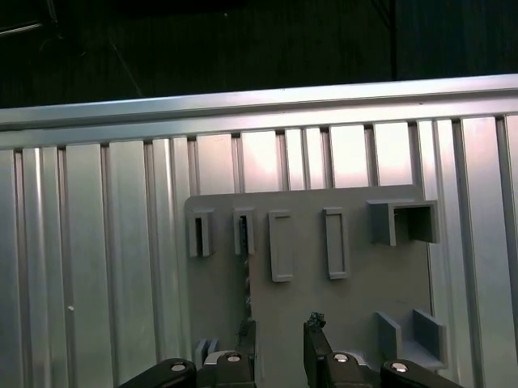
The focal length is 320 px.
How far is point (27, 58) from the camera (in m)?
1.094
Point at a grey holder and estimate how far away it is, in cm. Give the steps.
Location: (419, 343)
Endpoints: (378, 342), (446, 338)
Size in the image = √((446 − 378)² + (342 − 338)²) = 68 px
Physical size ≈ 5.2 cm
Depth = focal length × physical size / size in the image = 320 × 5.2 / 68 = 24.5 cm
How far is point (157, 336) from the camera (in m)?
0.282
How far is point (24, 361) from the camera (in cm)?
28.2
